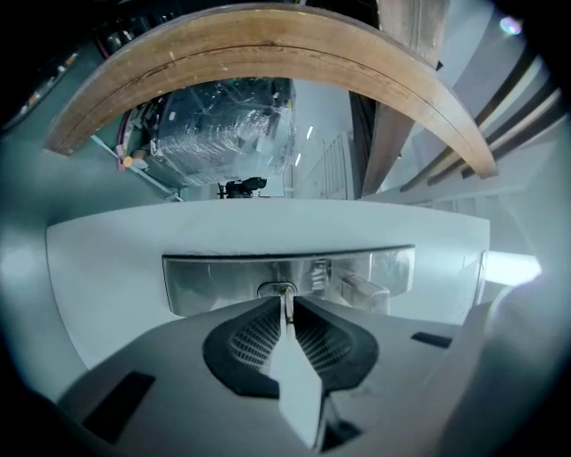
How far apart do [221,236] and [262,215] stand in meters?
0.039

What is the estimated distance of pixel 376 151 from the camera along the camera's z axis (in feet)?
2.373

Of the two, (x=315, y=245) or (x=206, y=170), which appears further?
(x=206, y=170)

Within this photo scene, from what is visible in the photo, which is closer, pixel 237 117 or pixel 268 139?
pixel 237 117

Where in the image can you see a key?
(287,313)

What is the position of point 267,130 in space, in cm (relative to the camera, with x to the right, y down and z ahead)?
(-10.5, -51.4, 61.1)

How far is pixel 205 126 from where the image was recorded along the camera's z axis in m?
0.532

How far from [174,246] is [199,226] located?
0.033 m

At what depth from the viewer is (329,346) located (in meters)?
0.062

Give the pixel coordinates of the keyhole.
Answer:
(277, 289)

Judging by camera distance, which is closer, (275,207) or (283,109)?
(275,207)

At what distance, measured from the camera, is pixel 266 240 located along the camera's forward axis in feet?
0.362

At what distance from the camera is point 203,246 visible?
10.4 centimetres

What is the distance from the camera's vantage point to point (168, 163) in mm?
658

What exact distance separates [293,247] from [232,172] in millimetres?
1053

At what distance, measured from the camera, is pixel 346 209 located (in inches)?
4.70

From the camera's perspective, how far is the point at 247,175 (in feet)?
3.393

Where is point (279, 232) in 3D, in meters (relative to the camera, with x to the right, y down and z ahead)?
(-0.006, 0.003, 0.112)

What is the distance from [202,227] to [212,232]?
1.0 centimetres
